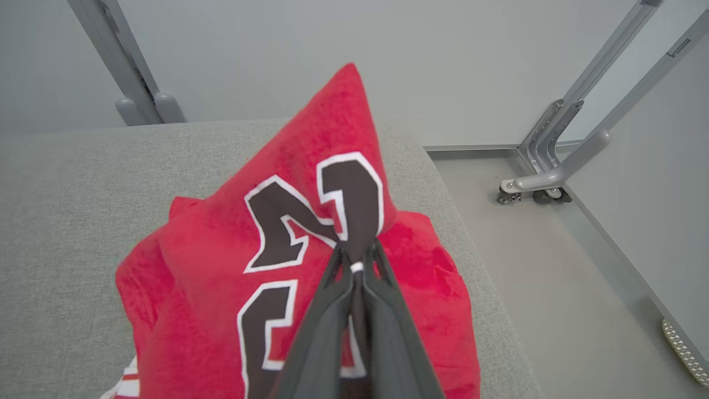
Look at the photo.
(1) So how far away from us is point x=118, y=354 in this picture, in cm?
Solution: Somewhere near 17.4 cm.
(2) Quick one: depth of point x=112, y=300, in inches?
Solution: Close to 7.5 in.
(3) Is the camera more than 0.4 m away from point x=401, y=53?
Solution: Yes
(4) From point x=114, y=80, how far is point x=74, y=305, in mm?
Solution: About 503 mm.
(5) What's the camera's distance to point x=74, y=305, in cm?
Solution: Depth: 18.5 cm.
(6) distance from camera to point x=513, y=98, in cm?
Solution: Roughly 75.2 cm.
